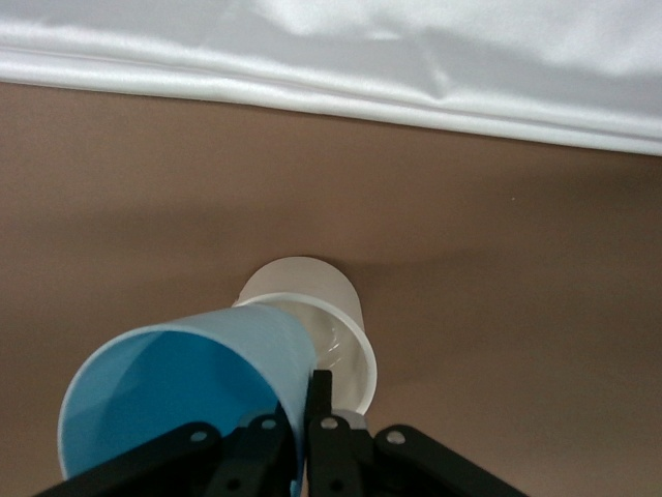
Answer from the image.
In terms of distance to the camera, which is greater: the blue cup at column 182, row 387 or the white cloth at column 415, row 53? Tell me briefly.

The white cloth is deeper.

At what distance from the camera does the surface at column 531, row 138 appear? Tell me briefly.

About 25.3 centimetres from the camera.

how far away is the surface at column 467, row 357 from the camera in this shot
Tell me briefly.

About 29.9 centimetres from the camera.

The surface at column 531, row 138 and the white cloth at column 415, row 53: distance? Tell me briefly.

roughly 9.1 centimetres

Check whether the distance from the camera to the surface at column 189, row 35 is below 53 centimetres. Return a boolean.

True

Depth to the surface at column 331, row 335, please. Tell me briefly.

Its depth is about 27.1 centimetres.

